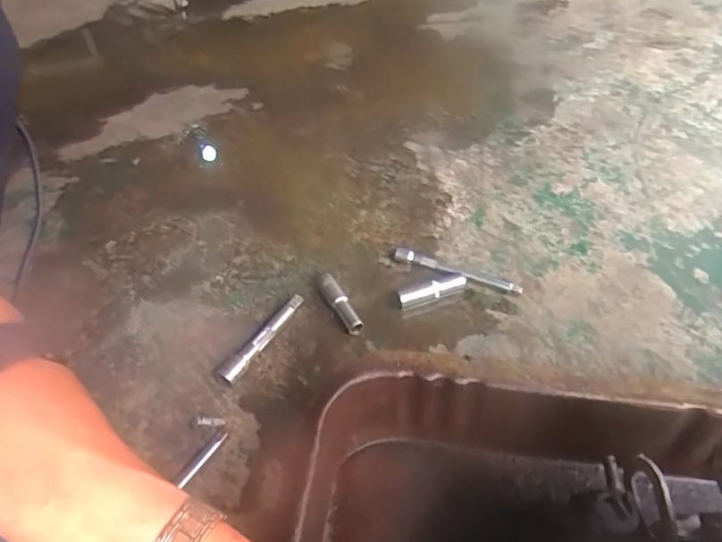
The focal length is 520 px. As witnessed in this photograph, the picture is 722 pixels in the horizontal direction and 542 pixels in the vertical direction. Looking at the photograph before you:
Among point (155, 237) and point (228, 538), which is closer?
point (228, 538)

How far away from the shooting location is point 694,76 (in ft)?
2.883

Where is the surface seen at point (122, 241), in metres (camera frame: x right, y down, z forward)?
(-0.307, -0.037, 0.674)

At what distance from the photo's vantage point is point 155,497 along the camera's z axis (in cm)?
25.3

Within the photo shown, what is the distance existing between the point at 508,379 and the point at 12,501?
319 millimetres

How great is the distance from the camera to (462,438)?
1.501ft

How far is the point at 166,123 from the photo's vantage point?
2.910 feet

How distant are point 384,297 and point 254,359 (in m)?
0.159

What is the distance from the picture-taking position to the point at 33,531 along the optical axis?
9.52 inches

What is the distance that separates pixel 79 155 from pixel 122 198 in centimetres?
14.2

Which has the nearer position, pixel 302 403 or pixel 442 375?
pixel 442 375

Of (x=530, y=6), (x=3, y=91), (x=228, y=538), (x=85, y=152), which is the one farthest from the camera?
(x=530, y=6)

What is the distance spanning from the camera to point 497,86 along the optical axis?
873 mm

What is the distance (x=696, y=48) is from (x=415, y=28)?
52.4cm

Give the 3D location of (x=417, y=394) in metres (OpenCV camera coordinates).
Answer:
(0.046, 0.101, 0.427)

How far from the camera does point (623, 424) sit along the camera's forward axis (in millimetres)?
397

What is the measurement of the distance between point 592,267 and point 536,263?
2.49 inches

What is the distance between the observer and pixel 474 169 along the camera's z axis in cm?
75.4

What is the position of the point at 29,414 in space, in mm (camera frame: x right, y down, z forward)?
(-159, 69, 251)

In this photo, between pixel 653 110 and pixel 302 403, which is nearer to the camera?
pixel 302 403

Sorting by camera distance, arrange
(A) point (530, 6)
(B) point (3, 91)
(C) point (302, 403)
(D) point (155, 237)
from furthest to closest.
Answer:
1. (A) point (530, 6)
2. (D) point (155, 237)
3. (C) point (302, 403)
4. (B) point (3, 91)

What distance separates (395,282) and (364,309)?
0.179ft

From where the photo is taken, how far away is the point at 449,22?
111.0cm
